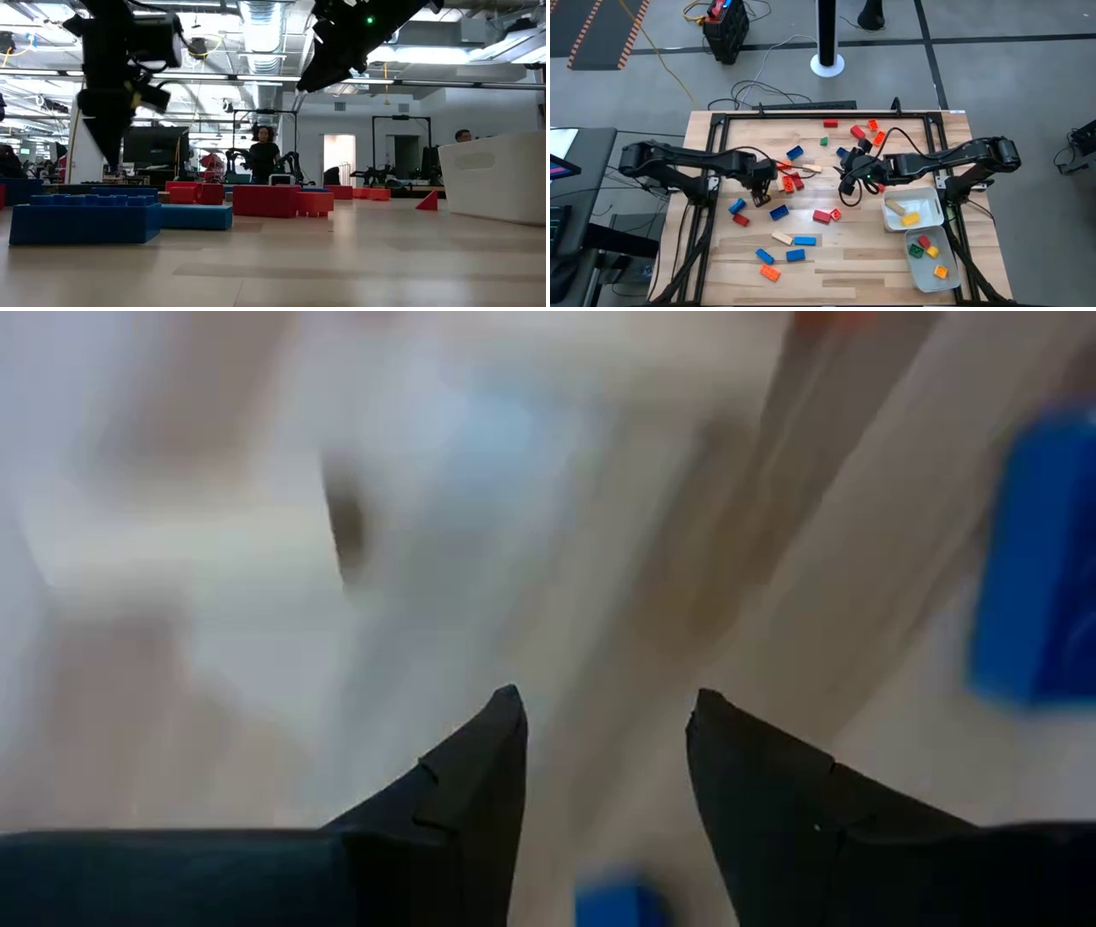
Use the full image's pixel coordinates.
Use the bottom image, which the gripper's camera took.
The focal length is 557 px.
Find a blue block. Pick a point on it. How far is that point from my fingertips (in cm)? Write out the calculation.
Where the fingertips would meet: at (604, 721), depth ~ 11.0 cm
Blue block: at (1040, 555), depth ~ 12.0 cm
Ahead = object depth - fingertip depth = 12.0 - 11.0 = 1.0 cm
Right of the fingertips ~ 9.7 cm
Down from the fingertips ~ -3.4 cm
Distance = sqrt(ahead**2 + right**2 + down**2) = sqrt(1.0**2 + 9.7**2 + (-3.4)**2) = 10.3 cm
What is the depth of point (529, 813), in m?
0.161
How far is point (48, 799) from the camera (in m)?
0.165
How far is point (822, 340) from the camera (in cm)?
12.2
